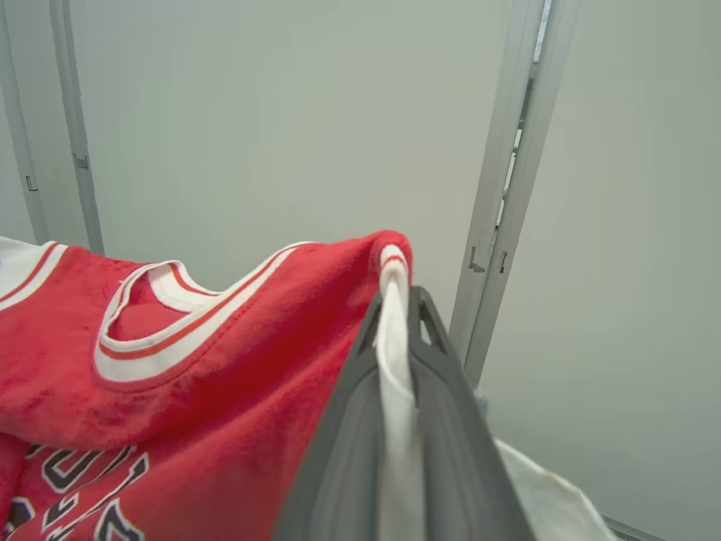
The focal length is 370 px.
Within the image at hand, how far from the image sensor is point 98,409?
18.1 centimetres

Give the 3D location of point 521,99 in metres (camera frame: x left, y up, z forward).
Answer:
(-0.205, 0.218, 0.454)

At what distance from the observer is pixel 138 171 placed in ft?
2.756

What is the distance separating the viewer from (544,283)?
0.508 metres

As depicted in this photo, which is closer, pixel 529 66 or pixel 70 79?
pixel 529 66

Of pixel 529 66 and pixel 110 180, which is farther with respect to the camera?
pixel 110 180

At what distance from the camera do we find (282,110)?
0.618 meters

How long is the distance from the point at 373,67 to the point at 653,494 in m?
0.759

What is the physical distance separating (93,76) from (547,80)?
0.921 m

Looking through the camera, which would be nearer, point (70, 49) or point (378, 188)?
point (378, 188)

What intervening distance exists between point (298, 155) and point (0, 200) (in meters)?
0.685

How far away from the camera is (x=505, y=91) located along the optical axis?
0.458 meters

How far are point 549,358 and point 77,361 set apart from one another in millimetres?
551

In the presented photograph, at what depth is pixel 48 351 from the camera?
8.13 inches

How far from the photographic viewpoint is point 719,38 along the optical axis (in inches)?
13.70

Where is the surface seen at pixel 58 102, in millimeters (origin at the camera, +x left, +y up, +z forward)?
(674, 375, 840)

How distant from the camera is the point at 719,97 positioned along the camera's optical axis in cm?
36.2
